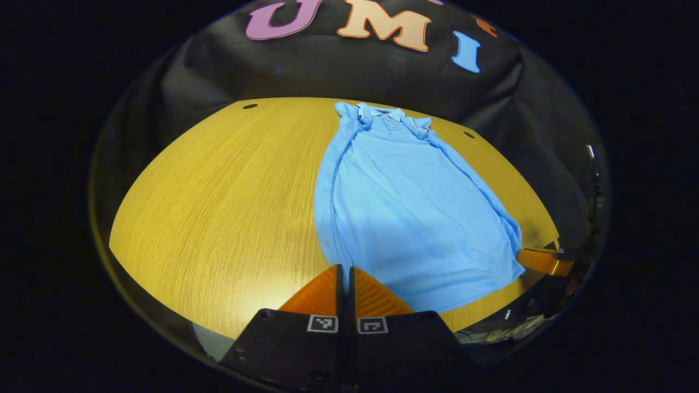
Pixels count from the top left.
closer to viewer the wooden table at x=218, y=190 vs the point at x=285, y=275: the point at x=285, y=275
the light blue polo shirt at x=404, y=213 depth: 19.8 centimeters
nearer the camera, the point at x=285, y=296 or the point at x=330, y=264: the point at x=285, y=296
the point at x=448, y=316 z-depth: 11.3 centimeters
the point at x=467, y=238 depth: 18.5 centimeters
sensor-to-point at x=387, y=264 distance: 15.5 centimeters
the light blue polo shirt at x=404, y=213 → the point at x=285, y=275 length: 15.0 centimeters
